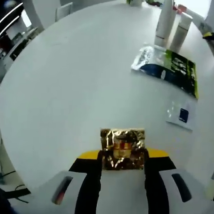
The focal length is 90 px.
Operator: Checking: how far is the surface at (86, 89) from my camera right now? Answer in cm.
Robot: 17.3 cm.
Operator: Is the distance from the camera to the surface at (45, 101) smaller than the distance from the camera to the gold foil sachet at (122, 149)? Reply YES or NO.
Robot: NO.
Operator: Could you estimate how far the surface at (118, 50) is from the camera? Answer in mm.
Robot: 199 mm.
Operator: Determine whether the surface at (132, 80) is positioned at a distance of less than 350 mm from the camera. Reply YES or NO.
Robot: YES.
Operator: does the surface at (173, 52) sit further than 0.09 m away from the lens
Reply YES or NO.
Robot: YES.
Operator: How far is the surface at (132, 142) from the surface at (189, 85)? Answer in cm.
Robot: 17.0 cm.
